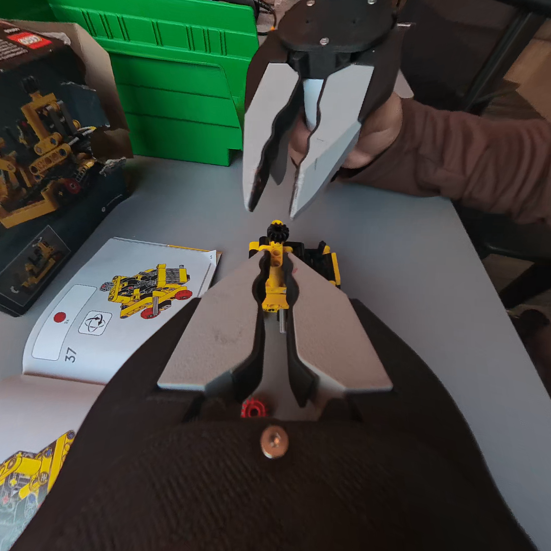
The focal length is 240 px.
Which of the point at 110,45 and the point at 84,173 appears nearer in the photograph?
the point at 84,173

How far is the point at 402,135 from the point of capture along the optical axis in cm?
23.3

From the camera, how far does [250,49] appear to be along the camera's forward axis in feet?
1.121

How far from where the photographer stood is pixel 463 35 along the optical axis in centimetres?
70.4

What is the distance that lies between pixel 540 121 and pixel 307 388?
1.266 feet

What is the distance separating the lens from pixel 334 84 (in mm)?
141

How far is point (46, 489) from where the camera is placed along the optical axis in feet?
0.373

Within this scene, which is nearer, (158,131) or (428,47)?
(158,131)

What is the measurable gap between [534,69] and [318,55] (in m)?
4.823

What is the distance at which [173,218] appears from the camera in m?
0.239

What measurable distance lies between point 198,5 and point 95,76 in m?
0.234

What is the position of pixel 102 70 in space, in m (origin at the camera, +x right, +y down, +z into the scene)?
(-0.134, -0.159, 0.186)

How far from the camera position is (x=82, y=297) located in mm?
172

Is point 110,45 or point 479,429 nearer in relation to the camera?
point 479,429

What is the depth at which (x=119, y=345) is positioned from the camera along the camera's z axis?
0.158 meters

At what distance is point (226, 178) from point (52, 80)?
0.512ft

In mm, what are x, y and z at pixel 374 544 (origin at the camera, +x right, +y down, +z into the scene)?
(16, 43, 38)

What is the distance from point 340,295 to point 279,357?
98 millimetres

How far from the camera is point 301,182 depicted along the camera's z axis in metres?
0.130

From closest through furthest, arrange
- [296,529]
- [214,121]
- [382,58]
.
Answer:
[296,529] < [382,58] < [214,121]

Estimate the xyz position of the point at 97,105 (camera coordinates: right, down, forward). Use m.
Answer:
(-0.128, -0.122, 0.173)

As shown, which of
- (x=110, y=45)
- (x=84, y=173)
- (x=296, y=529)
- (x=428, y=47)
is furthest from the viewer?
(x=428, y=47)

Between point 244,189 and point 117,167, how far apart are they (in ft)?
0.498
